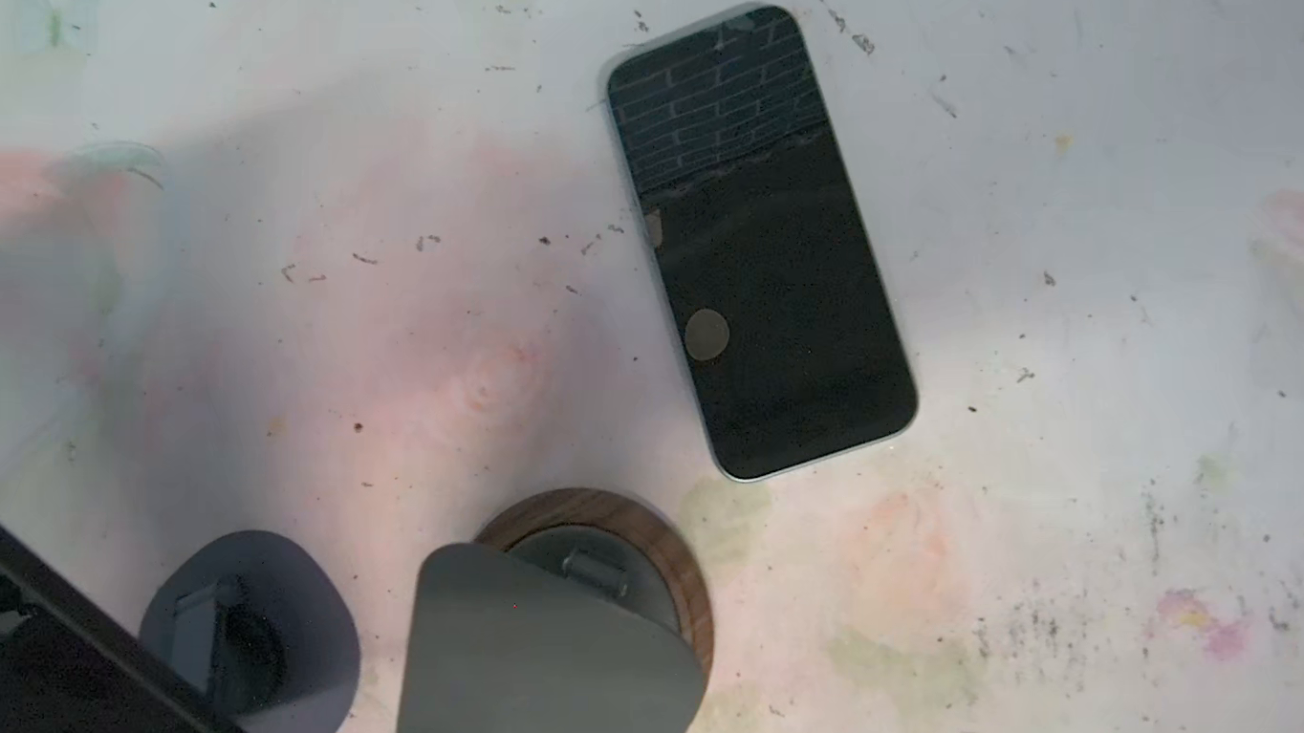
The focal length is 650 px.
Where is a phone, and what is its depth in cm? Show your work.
Pixel: (766, 265)
Opposite edges: (690, 33), (825, 456)
Span in the image = √((825 - 690)² + (456 - 33)²) = 444 px
Physical span ≈ 14.7 cm
Depth = focal length × physical span / span in the image = 650 × 14.7 / 444 = 21.5 cm
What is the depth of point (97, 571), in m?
0.249
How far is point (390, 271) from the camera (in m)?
0.246
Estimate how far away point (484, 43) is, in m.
0.250
